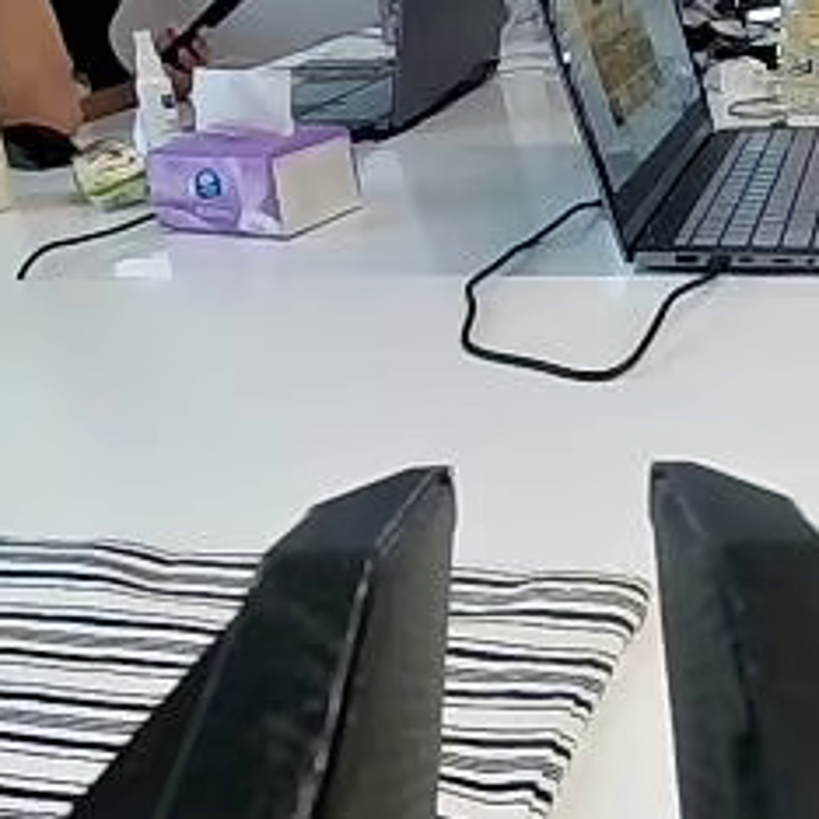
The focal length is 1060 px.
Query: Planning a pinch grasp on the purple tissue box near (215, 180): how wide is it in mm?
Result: approx. 68mm
